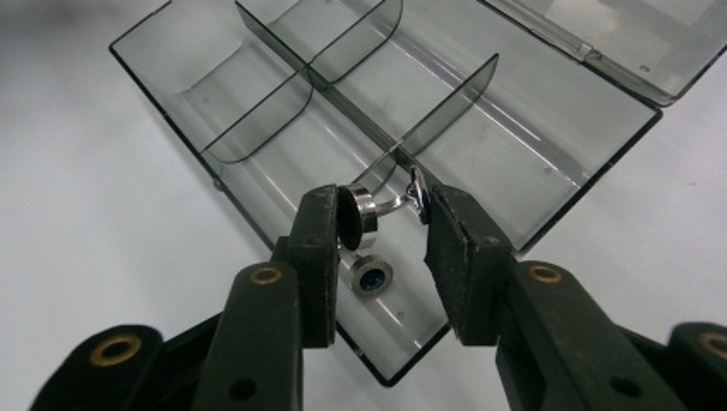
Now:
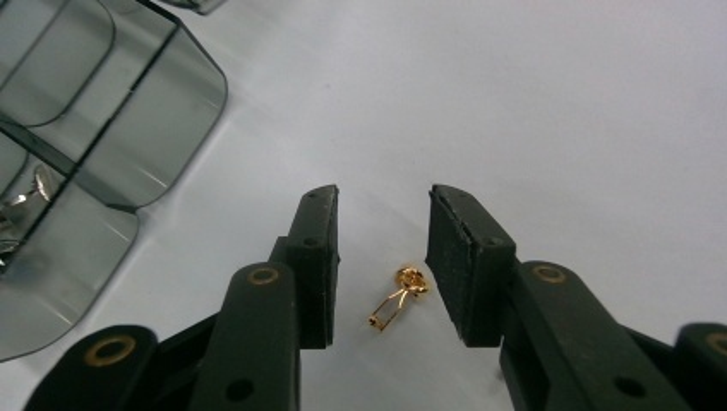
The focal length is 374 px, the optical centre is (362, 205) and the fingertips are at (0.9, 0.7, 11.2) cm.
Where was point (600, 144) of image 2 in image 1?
out of view
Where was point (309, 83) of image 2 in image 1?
[671, 176]
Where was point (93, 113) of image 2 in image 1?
[446, 157]
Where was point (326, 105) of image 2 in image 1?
[691, 201]
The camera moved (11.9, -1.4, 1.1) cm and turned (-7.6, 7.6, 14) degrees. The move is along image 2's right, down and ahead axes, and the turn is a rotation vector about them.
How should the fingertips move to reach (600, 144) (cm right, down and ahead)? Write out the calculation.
Match in image 1: out of view, so can't triangulate
Depth by eye ≈ 13.9 cm
Right of the camera = (x − centre x) × depth ÷ focal length = (600 − 362) × 13.9 ÷ 374 = 8.8 cm
Down from the camera = (y − centre y) × depth ÷ focal length = (144 − 205) × 13.9 ÷ 374 = -2.3 cm
From the fingertips = (right, down, depth) − fingertips = (8.8, -2.3, 13.9) − (0.9, 0.7, 11.2) = (7.9, -3.0, 2.7) cm
Between the fingers? no
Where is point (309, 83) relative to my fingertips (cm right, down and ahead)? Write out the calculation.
Match in image 1: (671, 176)
Lens distortion: small
With the camera's turn undone = (671, 176) rotated by (7.6, -7.6, -14) degrees = (583, 66)
Shift in x = 583 − 309 = 274 px
Pixels from centre = 583 − 362 = 221 px
Depth = (focal length × move right − pixels from centre × move ahead) ÷ shift = (374 × 11.9 − 221 × 1.1) ÷ 274 = (4450.6 − 243.1) ÷ 274 = 4207.5 ÷ 274 = 15.4 cm
Right of the camera = (x − centre x) × depth ÷ focal length = (309 − 362) × 15.4 ÷ 374 = -2.2 cm
Down from the camera = (y − centre y) × depth ÷ focal length = (83 − 205) × 15.4 ÷ 374 = -5.0 cm
From the fingertips = (right, down, depth) − fingertips = (-2.2, -5.0, 15.4) − (0.9, 0.7, 11.2) = (-3.1, -5.7, 4.2) cm
Between the fingers? no
